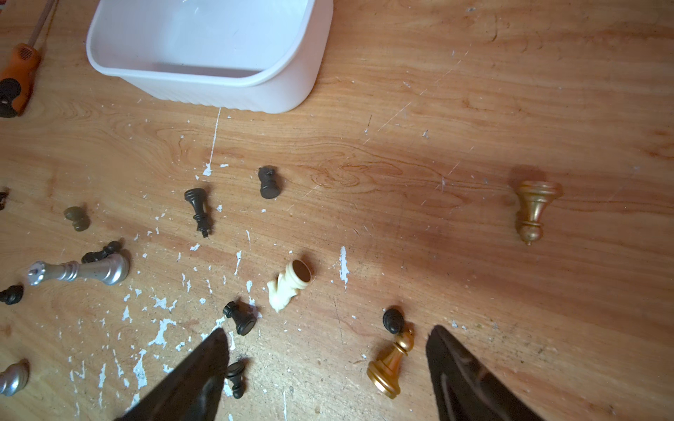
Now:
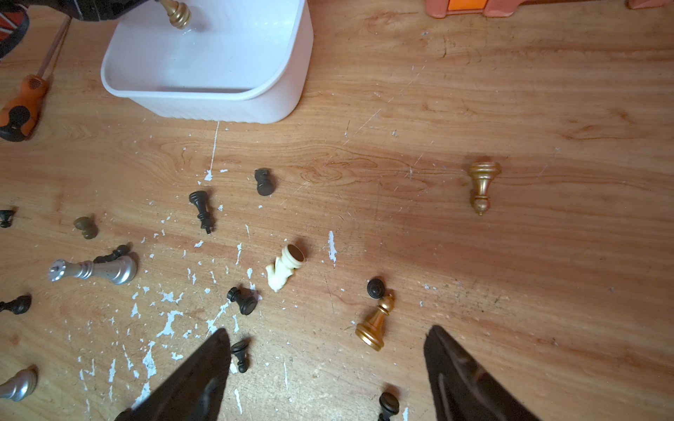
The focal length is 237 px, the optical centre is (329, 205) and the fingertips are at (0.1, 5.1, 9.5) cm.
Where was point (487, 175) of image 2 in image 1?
[543, 198]
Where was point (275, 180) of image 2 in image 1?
[281, 181]
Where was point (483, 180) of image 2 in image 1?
[537, 204]
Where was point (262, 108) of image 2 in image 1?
[268, 97]
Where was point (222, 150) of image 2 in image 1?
[223, 141]
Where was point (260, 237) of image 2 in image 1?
[263, 246]
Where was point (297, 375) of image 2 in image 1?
[298, 408]
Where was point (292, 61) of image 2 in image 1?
[306, 41]
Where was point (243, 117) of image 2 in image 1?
[247, 105]
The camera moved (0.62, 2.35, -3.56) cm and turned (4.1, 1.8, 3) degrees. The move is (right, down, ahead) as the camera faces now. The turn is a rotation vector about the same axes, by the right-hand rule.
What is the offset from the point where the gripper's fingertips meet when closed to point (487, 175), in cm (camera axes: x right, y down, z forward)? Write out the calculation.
In image 1: (543, 198)
Lens distortion: small
Corrected for the turn = (543, 198) rotated by (-4.1, -1.8, -3) degrees = (529, 204)
Parallax in x = 529 − 487 = 42 px
Pixels from centre = 529 − 329 = 200 px
Depth = (focal length × move right − pixels from centre × move ahead) ÷ parallax = (237 × 0.62 − 200 × (-3.56)) ÷ 42 = (146.94 − (-712)) ÷ 42 = 858.94 ÷ 42 = 20.5 cm
Right of the camera ≈ 13.7 cm
Down from the camera ≈ -2.4 cm
From the fingertips = (right, down, depth) − fingertips = (13.7, -2.4, 20.5) − (0.1, 5.1, 9.5) = (13.6, -7.5, 11.0) cm
Between the fingers? no
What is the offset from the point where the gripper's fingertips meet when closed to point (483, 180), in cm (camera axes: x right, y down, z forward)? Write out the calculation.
In image 1: (537, 204)
Lens distortion: small
Corrected for the turn = (537, 204) rotated by (-4.1, -1.8, -3) degrees = (524, 210)
Parallax in x = 524 − 483 = 41 px
Pixels from centre = 524 − 329 = 195 px
Depth = (focal length × move right − pixels from centre × move ahead) ÷ parallax = (237 × 0.62 − 195 × (-3.56)) ÷ 41 = (146.94 − (-694.2)) ÷ 41 = 841.14 ÷ 41 = 20.5 cm
Right of the camera ≈ 13.4 cm
Down from the camera ≈ -2.0 cm
From the fingertips = (right, down, depth) − fingertips = (13.4, -2.0, 20.5) − (0.1, 5.1, 9.5) = (13.3, -7.1, 11.0) cm
Between the fingers? no
